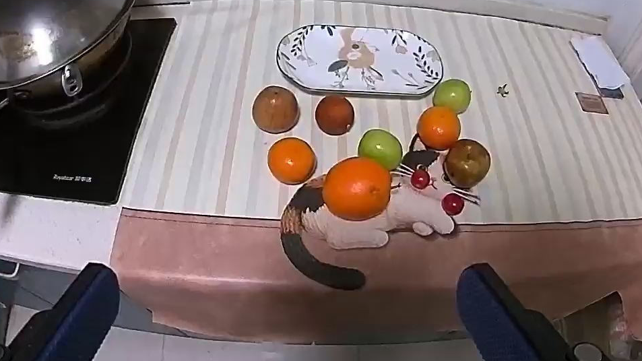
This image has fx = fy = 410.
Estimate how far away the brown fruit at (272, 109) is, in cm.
57.6
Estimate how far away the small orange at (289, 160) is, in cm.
52.1
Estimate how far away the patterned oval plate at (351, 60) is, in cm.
68.4
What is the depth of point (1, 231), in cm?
50.2
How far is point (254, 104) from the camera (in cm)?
57.4
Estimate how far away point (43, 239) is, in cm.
49.7
